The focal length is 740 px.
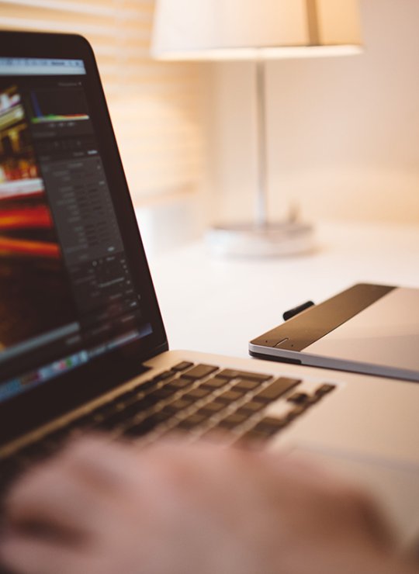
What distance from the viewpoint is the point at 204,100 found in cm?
206

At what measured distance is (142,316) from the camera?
0.72m

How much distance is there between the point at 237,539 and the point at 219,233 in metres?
1.11

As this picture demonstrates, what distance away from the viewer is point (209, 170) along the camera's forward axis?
6.93ft

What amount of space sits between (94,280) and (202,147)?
1479mm

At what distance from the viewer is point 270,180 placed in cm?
199

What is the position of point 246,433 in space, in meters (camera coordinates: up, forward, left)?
(-0.11, 0.54, -0.03)

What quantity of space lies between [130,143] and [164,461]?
1445 mm

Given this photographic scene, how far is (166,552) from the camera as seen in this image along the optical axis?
366mm

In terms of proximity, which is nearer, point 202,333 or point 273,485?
point 273,485

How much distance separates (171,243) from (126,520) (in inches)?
64.5

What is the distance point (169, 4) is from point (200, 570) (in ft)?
3.77

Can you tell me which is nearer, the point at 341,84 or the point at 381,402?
the point at 381,402

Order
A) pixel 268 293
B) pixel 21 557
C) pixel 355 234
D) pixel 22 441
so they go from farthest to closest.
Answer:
1. pixel 355 234
2. pixel 268 293
3. pixel 22 441
4. pixel 21 557

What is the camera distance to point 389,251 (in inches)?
56.6

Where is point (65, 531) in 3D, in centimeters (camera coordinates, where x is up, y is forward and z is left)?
(-13, 39, 8)

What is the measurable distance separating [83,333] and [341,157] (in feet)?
4.46

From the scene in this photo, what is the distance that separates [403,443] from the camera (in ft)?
1.81

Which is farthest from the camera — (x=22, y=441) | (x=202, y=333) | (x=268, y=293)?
(x=268, y=293)

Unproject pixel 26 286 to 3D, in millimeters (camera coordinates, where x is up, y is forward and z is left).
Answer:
(0, 598, 147)

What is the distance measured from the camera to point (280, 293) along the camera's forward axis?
45.6 inches

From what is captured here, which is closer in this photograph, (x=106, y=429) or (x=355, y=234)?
(x=106, y=429)

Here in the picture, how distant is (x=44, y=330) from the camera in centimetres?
61
